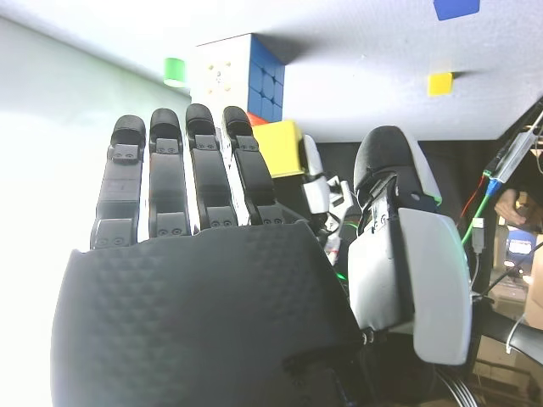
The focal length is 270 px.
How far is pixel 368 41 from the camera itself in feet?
1.127

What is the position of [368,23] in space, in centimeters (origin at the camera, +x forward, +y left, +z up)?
(30.7, -11.3, 23.0)

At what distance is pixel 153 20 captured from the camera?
12.73 inches

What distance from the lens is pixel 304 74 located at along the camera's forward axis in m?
0.455

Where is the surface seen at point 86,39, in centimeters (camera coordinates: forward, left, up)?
(36.8, 26.7, 25.8)

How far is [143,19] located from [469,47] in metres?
0.423

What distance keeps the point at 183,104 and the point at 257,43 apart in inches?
11.70

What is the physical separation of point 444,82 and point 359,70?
13.4cm

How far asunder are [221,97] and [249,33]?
0.287 ft

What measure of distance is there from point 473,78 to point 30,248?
2.386 feet

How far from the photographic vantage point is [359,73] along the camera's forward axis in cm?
44.1

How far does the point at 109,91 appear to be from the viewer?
44.0 cm

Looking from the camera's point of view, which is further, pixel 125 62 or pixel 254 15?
pixel 125 62

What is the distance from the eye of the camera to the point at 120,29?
1.124 feet

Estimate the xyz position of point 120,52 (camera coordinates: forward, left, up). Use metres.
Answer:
(0.401, 0.236, 0.257)

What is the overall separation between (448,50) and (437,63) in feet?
0.120

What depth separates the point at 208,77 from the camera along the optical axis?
37.2cm

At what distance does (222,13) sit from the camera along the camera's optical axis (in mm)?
303

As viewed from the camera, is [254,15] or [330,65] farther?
[330,65]

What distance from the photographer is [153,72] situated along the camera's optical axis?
0.471 metres
